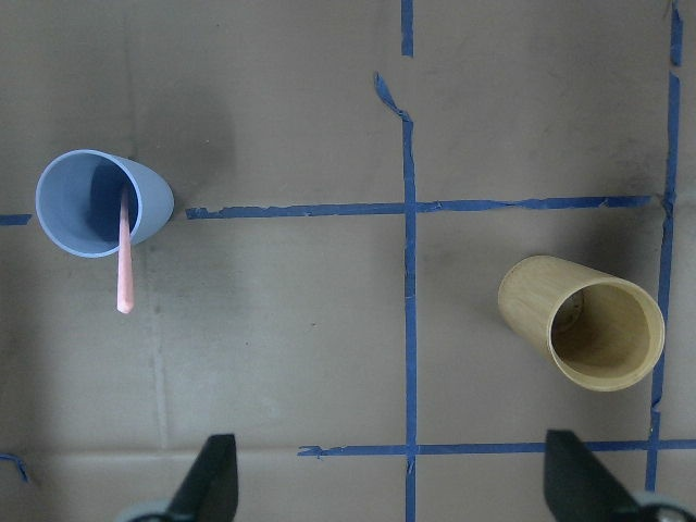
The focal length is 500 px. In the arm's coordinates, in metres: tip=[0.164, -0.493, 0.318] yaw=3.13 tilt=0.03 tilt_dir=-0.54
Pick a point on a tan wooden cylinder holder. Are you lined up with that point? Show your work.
Tan wooden cylinder holder: at (581, 322)
Going straight down, the gripper lands at: (373, 296)
Error right in the image ~ 0.190 m
Error up in the image ~ -0.024 m
Image right, in the arm's axes = (cos(yaw), sin(yaw)) = (cos(3.13), sin(3.13)) = (-1.000, 0.012)
Image up, in the arm's axes = (-sin(yaw), cos(yaw)) = (-0.012, -1.000)
Move = error right * image right + error up * image up = 0.190 * (-1.000, 0.012) + (-0.024) * (-0.012, -1.000) = (-0.190, 0.026) m
New position = tip + move = (0.164, -0.493) + (-0.190, 0.026) = (-0.026, -0.467) m
Distance to move = sqrt((-0.190)**2 + 0.026**2) = 0.192 m
Lined up (within 0.02 m)? 0.192 >= 0.02, so no
